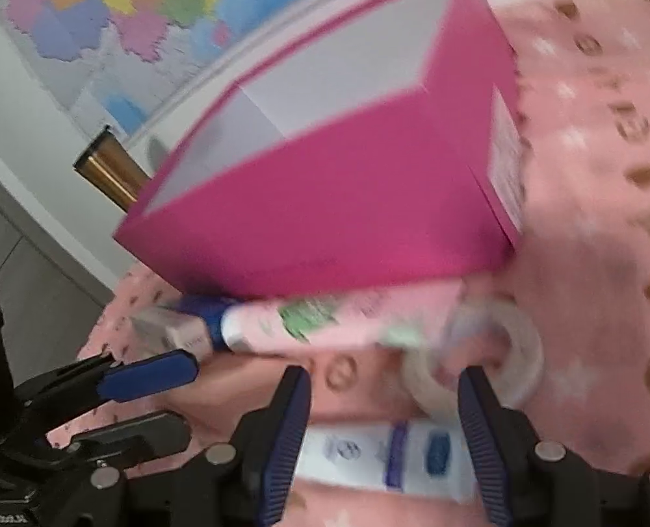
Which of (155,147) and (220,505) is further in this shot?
(155,147)

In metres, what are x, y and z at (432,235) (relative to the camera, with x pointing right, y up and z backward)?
(0.049, 0.013, -0.179)

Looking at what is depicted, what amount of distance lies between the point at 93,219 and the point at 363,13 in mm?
1113

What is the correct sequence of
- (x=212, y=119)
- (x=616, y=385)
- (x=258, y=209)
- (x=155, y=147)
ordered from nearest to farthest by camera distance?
1. (x=616, y=385)
2. (x=258, y=209)
3. (x=212, y=119)
4. (x=155, y=147)

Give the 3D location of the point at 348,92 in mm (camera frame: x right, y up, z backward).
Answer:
(20, 181, -397)

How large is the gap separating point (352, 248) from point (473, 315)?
0.072 m

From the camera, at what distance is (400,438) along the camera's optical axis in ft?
0.479

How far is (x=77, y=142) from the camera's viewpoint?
781 millimetres

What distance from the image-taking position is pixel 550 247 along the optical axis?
17.1 cm

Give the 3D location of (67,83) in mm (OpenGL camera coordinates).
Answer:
(-527, 356, -620)

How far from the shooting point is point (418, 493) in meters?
0.130

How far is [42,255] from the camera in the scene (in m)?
1.247

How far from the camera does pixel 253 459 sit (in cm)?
7.6

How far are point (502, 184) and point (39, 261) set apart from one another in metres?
1.588

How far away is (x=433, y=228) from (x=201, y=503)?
14.6 centimetres

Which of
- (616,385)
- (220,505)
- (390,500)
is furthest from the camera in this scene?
(390,500)

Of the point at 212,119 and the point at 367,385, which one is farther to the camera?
the point at 212,119

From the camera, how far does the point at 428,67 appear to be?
0.126 m

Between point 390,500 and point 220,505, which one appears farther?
point 390,500

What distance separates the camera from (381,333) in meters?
0.177

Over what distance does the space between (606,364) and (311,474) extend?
13.1 centimetres

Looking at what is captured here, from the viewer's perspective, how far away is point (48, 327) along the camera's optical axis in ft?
4.073

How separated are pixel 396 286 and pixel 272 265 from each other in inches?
3.13
